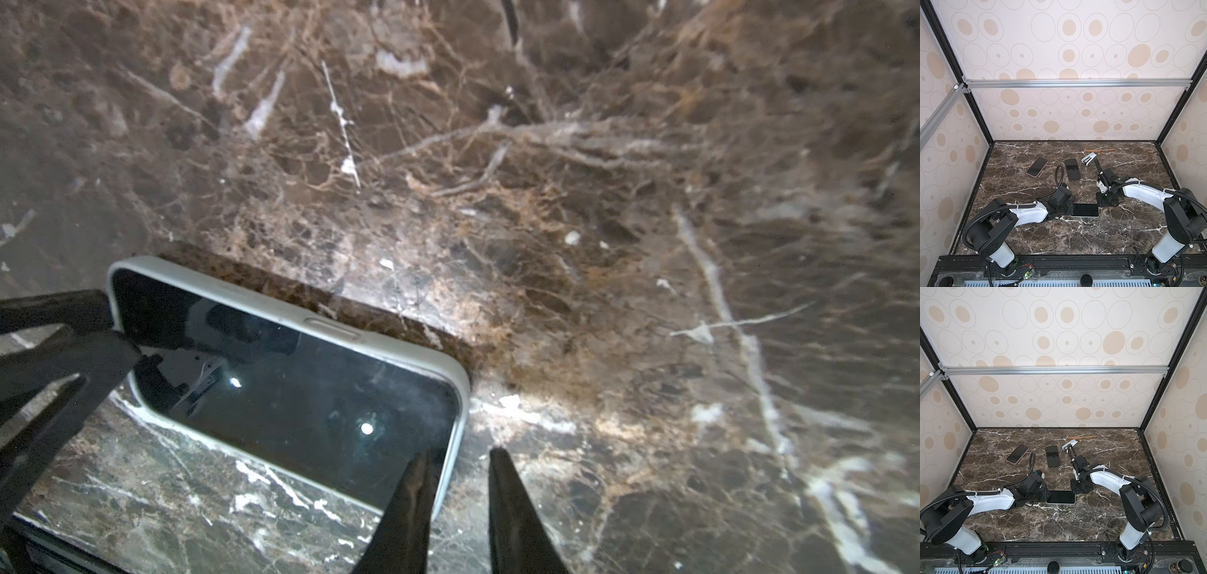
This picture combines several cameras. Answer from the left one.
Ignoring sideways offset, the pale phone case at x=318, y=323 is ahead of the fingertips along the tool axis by 3.8cm.
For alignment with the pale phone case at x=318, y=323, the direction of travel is left.
